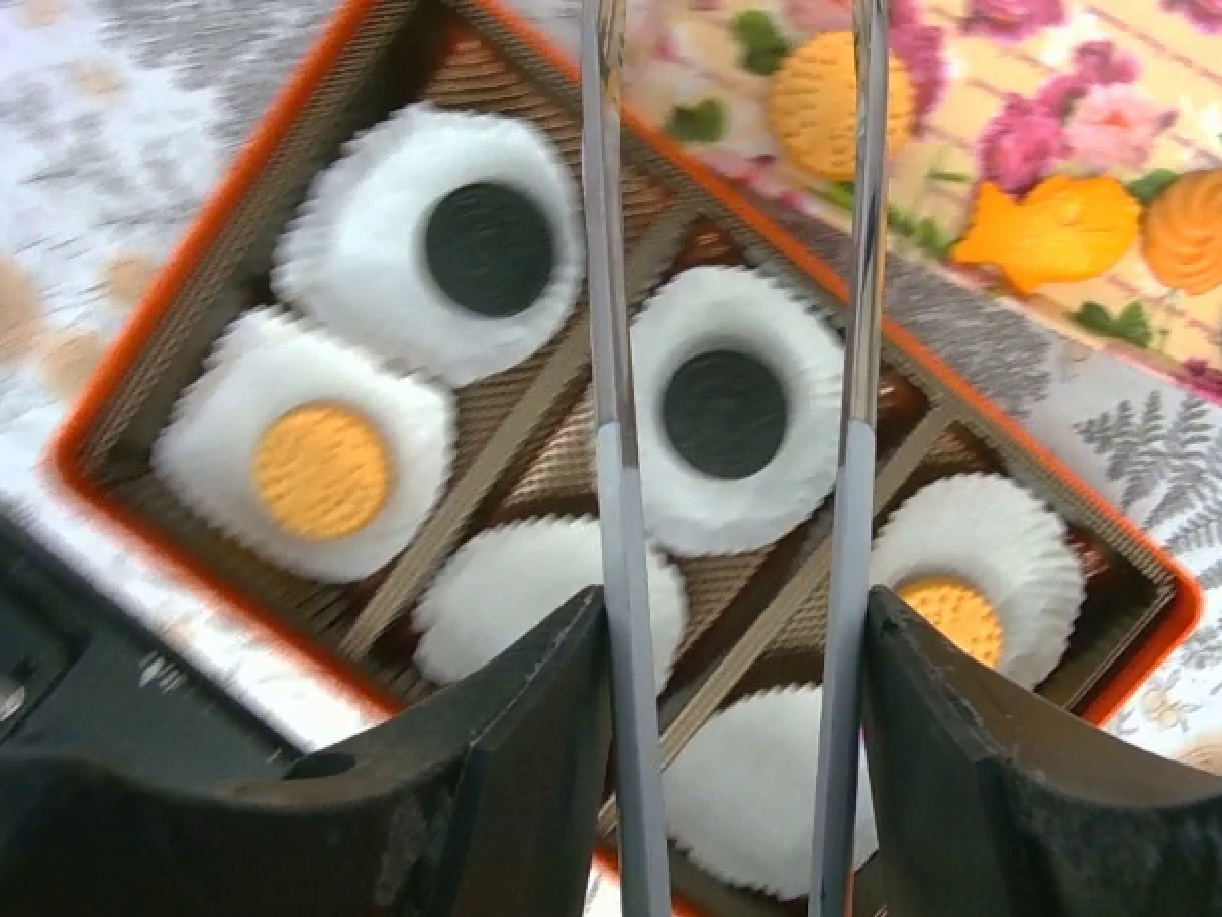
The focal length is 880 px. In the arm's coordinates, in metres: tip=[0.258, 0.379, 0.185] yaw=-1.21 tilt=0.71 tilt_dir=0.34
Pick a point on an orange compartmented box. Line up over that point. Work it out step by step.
Orange compartmented box: at (108, 394)
Where the gripper would land: (730, 472)
Offset right in the image ≈ -0.192 m
Offset up in the image ≈ 0.030 m
Image right, in the arm's axes = (cos(yaw), sin(yaw)) = (cos(-1.21), sin(-1.21)) = (0.353, -0.936)
Image up, in the arm's axes = (-sin(yaw), cos(yaw)) = (0.936, 0.353)
Move = offset right × image right + offset up × image up = -0.192 × (0.353, -0.936) + 0.030 × (0.936, 0.353) = (-0.040, 0.190) m
Target = tip + move = (0.258, 0.379) + (-0.040, 0.190) = (0.218, 0.569) m
Distance to move = √((-0.040)² + 0.190²) = 0.194 m
Lined up to begin with (within 0.02 m)? 0.194 ≥ 0.02, so no
